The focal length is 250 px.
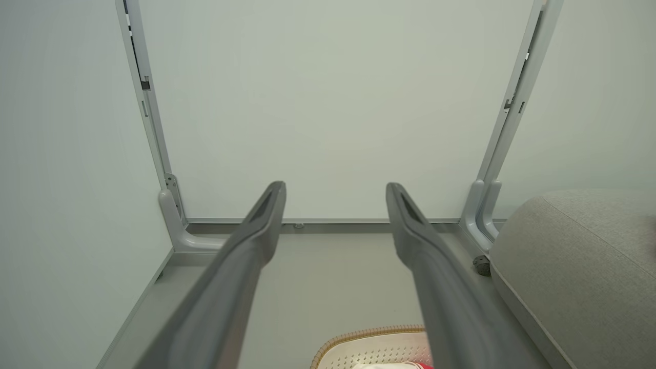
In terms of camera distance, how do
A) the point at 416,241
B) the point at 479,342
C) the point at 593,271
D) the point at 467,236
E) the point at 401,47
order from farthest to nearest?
the point at 467,236 → the point at 401,47 → the point at 593,271 → the point at 416,241 → the point at 479,342

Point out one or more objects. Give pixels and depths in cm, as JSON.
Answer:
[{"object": "light-grey seat", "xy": [578, 255], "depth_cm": 44.1}]

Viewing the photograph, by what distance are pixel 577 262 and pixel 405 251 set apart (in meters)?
0.575

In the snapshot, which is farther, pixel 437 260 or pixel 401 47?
pixel 401 47

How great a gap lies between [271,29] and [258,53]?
0.202 ft

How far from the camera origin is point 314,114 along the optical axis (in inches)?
26.59

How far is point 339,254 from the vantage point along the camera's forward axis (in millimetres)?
797

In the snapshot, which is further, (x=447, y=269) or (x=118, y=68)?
(x=118, y=68)

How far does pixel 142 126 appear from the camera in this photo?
0.523m

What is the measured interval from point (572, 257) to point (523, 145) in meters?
0.447

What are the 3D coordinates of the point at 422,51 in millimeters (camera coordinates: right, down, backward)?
(238, -319, -629)

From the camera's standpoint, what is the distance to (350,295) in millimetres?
667

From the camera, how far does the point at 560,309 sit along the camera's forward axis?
0.455m

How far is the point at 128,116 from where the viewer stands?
480 millimetres

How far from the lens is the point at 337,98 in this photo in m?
0.662

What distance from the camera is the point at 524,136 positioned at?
0.767 metres

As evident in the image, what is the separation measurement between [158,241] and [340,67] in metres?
0.619

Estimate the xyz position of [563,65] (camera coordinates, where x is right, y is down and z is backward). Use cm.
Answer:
(66.7, -31.8, -67.7)
